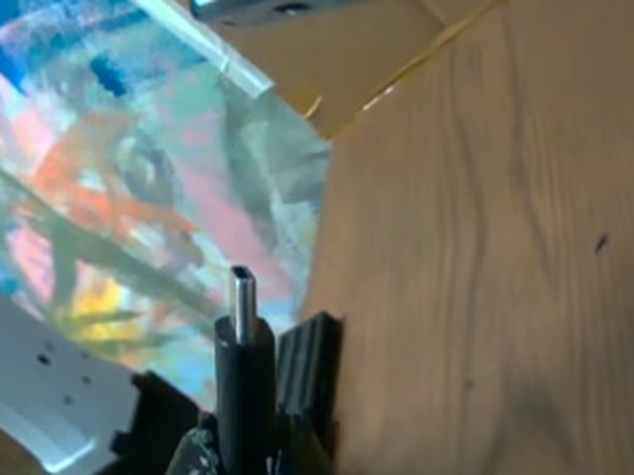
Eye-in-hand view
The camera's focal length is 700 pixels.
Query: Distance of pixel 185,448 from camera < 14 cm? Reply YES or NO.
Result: YES
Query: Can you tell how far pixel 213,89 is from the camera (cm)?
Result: That's 93.1 cm.
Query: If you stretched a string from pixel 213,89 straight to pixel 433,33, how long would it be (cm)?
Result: I get 29.3 cm.
